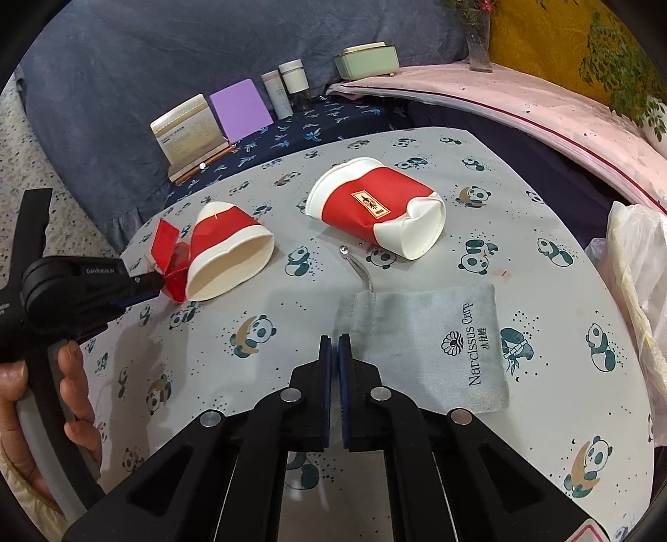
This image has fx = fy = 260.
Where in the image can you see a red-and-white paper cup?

(229, 259)

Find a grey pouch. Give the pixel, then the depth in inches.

(425, 346), 5.2 in

